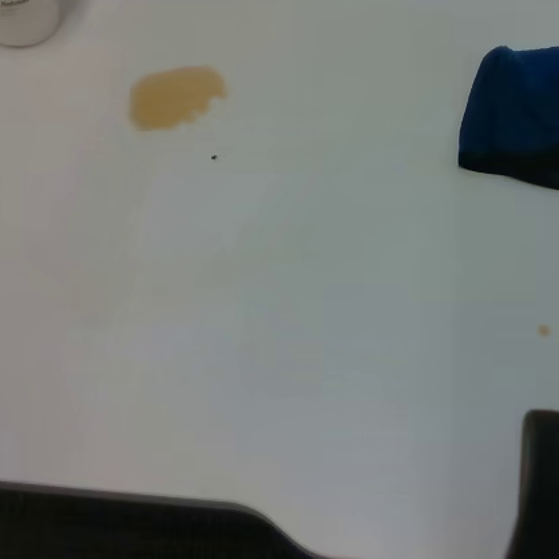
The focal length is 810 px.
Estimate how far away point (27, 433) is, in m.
0.479
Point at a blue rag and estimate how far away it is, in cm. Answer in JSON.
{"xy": [546, 107], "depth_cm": 60.4}
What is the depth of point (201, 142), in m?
0.599
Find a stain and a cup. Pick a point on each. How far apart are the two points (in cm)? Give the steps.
Stain: at (169, 98), depth ~ 62.3 cm
Cup: at (20, 7), depth ~ 61.6 cm
Offset across the image ~ 12.7 cm
Depth offset = 62.3 - 61.6 = 0.7 cm
Total distance = sqrt(offset across the image**2 + depth offset**2) = sqrt(12.7**2 + 0.7**2) = 12.7 cm
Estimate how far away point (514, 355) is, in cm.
50.6
